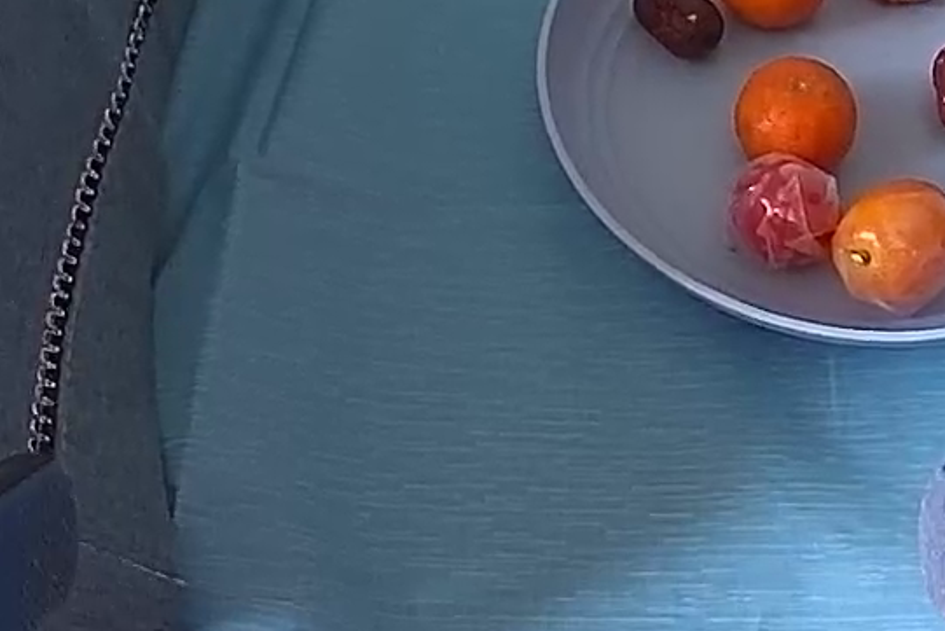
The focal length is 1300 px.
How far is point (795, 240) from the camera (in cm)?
33.5
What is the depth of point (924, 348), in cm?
33.6
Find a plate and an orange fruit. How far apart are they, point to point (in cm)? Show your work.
Plate: pixel (636, 126), depth ≈ 37.6 cm
Orange fruit: pixel (792, 102), depth ≈ 35.6 cm
Offset in the image plane ≈ 4.2 cm
Depth offset = 37.6 − 35.6 = 2.0 cm
Total distance = √(offset in the image plane² + depth offset²) = √(4.2² + 2.0²) = 4.7 cm
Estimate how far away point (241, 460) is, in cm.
31.8
